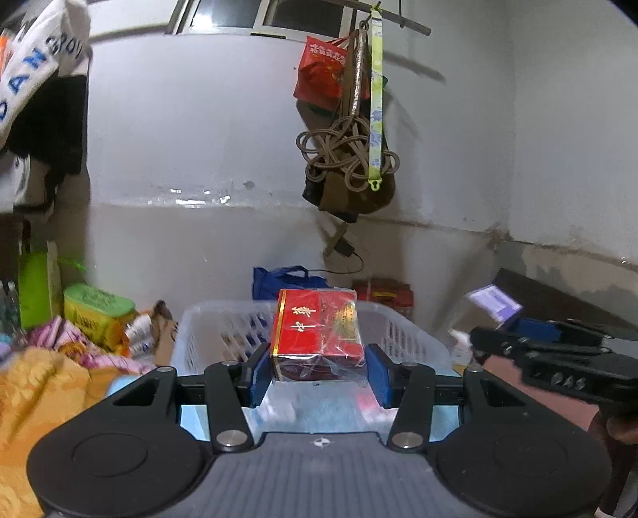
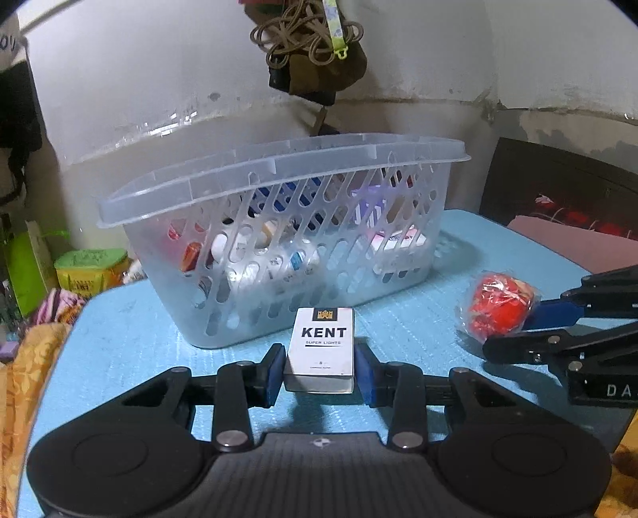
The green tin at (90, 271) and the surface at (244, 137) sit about 26 inches from each other.
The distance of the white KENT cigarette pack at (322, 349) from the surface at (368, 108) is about 40 inches.
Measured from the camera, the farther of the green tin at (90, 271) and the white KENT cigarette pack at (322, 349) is the green tin.
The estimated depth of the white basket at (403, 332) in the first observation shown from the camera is 15 inches.
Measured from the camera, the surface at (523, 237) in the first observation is 45 inches away.
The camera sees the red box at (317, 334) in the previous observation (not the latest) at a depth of 6 inches.
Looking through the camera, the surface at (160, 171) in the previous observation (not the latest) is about 34 inches away.
